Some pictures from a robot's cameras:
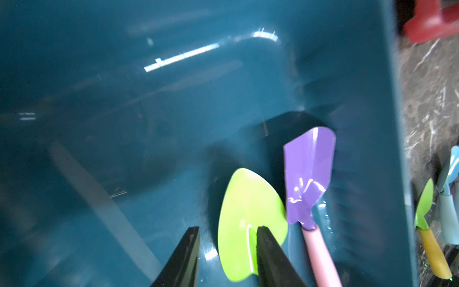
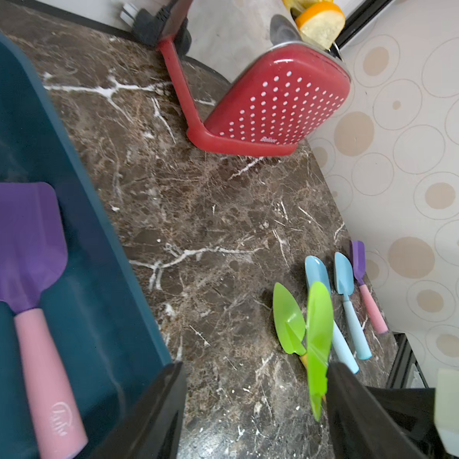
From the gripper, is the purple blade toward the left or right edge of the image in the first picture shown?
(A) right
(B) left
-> (A) right
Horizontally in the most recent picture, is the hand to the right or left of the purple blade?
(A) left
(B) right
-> (B) right
